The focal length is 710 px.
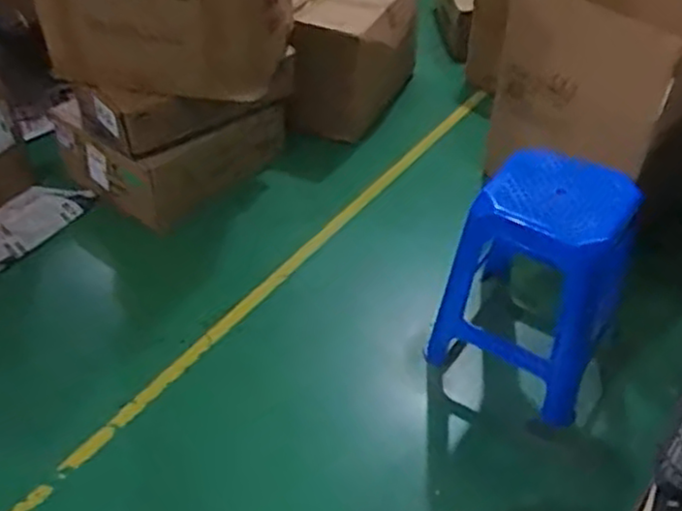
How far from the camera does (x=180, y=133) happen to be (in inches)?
69.80

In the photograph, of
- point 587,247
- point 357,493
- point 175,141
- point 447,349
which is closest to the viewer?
point 587,247

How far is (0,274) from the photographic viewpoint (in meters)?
1.819

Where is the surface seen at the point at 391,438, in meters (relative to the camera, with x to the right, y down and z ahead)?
(0.105, 0.379, 1.461)

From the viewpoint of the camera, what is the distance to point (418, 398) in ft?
5.020

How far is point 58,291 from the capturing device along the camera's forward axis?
1805mm

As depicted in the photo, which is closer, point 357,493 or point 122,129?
point 357,493

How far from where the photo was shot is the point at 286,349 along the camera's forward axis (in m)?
1.636

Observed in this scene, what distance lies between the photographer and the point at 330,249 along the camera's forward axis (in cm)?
184.9

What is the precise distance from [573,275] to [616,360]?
1.400 feet

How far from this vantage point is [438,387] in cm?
153.7

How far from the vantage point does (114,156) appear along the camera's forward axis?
1.794 meters

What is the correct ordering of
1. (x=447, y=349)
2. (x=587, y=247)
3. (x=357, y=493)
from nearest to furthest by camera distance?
(x=587, y=247) → (x=357, y=493) → (x=447, y=349)

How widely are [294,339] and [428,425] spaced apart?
37.8 cm

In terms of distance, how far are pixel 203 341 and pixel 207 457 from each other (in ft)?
0.910

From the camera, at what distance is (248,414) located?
4.993ft

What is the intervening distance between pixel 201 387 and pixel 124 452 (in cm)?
20.0

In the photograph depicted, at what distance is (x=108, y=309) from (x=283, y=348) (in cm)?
47.2

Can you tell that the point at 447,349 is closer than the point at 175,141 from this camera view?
Yes

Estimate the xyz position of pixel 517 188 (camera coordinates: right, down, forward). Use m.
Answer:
(0.340, -0.129, 1.358)

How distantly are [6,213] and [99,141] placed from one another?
0.334 metres

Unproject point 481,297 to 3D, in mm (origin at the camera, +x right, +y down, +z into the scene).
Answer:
(347, 104, 1738)
